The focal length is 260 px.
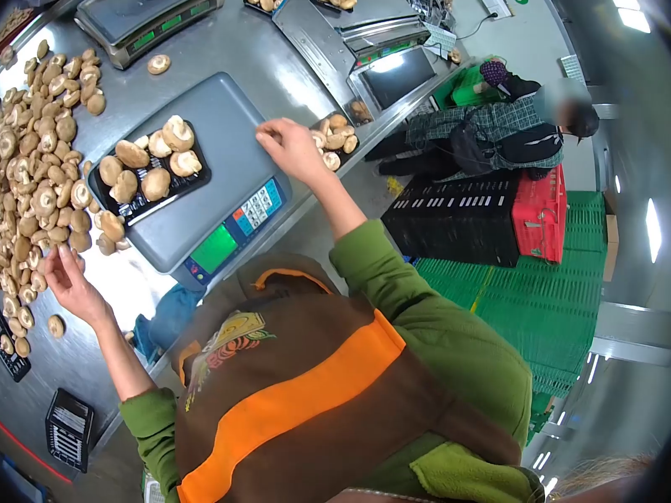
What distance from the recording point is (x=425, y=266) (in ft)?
5.742

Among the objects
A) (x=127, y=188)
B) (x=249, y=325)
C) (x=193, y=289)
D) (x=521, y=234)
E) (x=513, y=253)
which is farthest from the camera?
(x=513, y=253)

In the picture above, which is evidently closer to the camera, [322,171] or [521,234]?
[322,171]

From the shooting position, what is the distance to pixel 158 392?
0.910ft

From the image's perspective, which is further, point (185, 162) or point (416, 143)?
point (416, 143)

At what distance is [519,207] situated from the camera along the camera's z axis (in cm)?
107.9

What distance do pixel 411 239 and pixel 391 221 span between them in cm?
19.3

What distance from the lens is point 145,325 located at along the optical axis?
1.391ft

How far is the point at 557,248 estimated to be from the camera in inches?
38.56

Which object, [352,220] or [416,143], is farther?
[416,143]

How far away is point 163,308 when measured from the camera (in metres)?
0.450

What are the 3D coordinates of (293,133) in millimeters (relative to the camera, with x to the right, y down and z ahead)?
(-64, -179, 358)

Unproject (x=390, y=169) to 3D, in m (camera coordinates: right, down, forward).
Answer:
(0.400, -0.583, 1.749)

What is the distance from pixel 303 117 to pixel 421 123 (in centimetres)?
80.6

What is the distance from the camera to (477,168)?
1.055m

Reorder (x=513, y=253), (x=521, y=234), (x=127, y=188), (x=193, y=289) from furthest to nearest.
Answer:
(x=513, y=253)
(x=521, y=234)
(x=193, y=289)
(x=127, y=188)

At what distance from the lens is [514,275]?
4.115 feet

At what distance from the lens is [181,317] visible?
18.13 inches

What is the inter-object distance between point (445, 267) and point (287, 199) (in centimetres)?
138.9

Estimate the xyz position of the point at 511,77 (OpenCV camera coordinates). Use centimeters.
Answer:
(73.7, -70.2, 68.4)

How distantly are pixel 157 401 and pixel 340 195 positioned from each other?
420 millimetres

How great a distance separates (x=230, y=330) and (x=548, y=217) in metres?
1.326

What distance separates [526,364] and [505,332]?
4.053 ft
